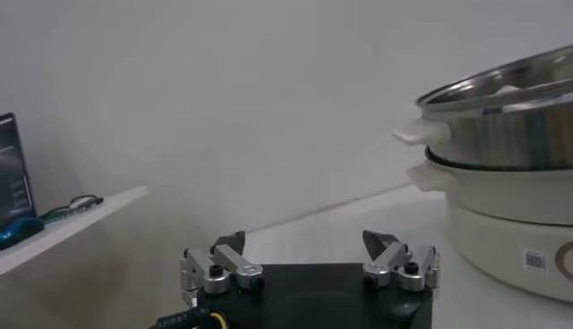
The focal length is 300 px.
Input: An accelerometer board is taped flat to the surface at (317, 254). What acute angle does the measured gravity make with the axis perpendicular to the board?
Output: Approx. 0°
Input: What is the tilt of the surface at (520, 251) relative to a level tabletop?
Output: Approx. 86°
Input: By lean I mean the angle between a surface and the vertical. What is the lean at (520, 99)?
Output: Approx. 12°
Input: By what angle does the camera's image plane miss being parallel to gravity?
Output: Approx. 11°
